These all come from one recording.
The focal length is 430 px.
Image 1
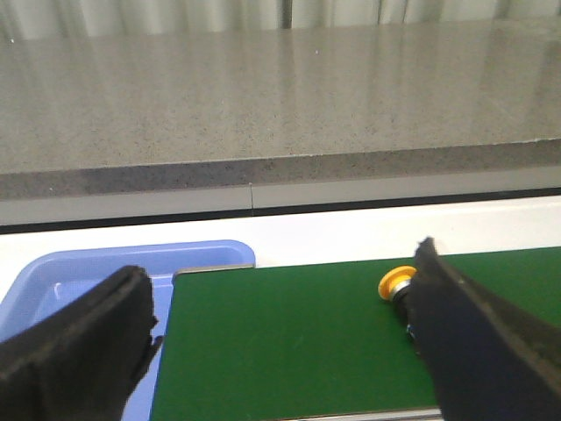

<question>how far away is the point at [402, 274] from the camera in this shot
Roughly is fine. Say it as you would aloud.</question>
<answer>thirty-eight centimetres</answer>
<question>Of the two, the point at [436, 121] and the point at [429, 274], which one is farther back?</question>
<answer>the point at [436, 121]</answer>
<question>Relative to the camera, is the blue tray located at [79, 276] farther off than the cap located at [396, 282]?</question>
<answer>yes</answer>
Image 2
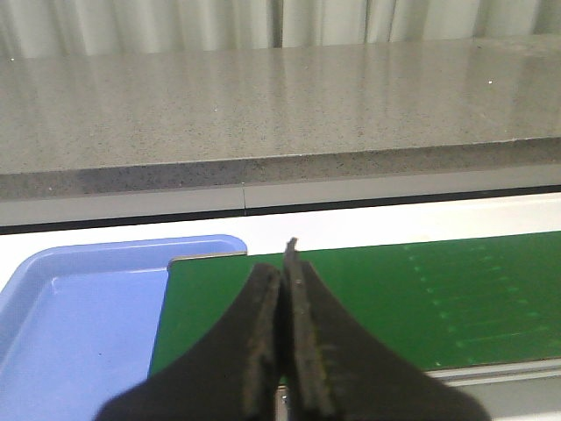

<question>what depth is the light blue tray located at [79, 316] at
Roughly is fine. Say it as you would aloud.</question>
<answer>forty-six centimetres</answer>
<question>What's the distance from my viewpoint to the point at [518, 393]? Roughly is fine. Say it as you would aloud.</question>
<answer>thirty-four centimetres</answer>
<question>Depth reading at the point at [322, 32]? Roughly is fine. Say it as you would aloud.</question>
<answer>one hundred eleven centimetres</answer>
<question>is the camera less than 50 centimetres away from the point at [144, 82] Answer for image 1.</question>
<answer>no</answer>
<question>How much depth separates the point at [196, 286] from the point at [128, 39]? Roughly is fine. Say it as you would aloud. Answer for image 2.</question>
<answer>sixty-nine centimetres</answer>
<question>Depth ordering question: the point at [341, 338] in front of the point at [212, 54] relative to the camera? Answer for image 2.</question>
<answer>yes</answer>
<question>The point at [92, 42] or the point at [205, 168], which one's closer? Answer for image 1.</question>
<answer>the point at [205, 168]</answer>
